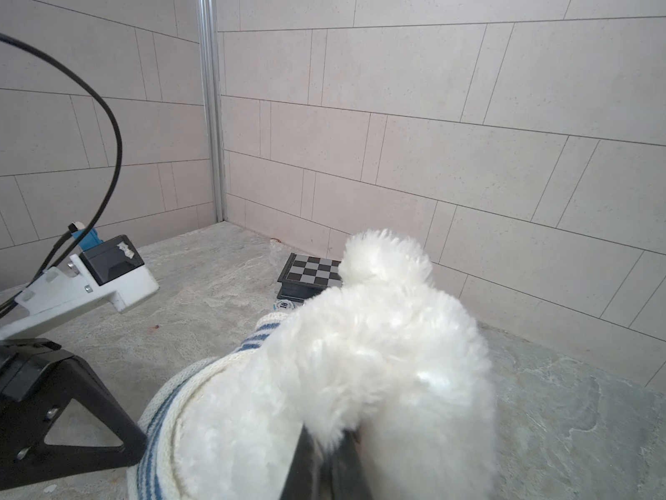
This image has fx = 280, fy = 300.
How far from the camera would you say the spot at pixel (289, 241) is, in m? 0.816
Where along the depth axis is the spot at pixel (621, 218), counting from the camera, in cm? 46.1
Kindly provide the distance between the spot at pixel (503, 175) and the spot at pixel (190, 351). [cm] 59.2
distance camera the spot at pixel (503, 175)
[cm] 52.0
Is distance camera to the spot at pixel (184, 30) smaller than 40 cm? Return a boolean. false
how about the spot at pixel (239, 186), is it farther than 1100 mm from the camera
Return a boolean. false
